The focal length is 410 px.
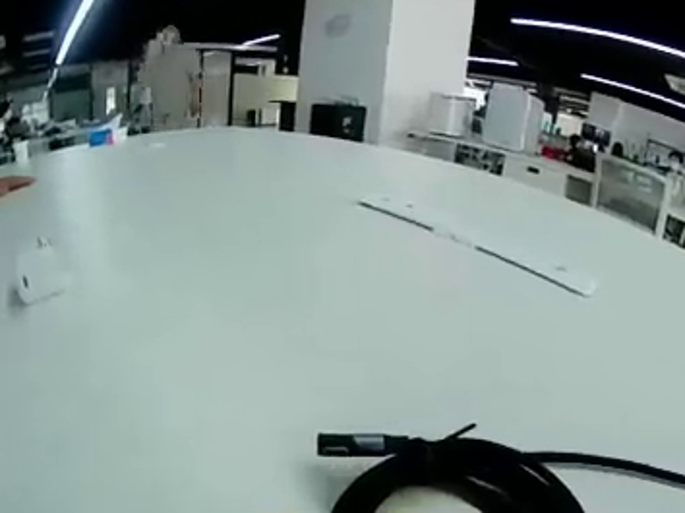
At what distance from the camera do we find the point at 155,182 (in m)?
0.62

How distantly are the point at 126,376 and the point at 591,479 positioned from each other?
0.22m

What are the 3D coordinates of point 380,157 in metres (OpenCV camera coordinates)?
(0.095, -0.256, 1.030)

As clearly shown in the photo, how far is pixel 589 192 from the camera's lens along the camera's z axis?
78.45 inches

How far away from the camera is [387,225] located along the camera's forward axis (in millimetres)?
445

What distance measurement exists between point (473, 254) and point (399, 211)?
0.439ft

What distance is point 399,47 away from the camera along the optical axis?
278.9 centimetres

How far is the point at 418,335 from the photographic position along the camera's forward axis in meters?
0.23

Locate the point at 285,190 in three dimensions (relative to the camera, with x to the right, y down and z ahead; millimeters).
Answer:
(-80, -95, 573)

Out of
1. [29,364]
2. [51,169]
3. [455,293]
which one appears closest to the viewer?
[29,364]

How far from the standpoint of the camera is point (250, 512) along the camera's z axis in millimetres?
114

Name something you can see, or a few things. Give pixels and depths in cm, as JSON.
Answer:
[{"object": "white table", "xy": [188, 355], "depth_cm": 19.5}, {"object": "flat white strip", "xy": [478, 244], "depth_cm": 40.7}, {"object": "white charger adapter", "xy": [37, 273], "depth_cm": 22.8}]

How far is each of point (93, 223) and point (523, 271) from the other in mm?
459

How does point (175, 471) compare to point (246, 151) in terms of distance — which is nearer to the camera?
point (175, 471)

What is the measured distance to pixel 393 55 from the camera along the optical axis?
2.79m

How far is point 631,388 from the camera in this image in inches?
7.73

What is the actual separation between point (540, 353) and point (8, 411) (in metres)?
0.30

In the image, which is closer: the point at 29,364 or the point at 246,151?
the point at 29,364
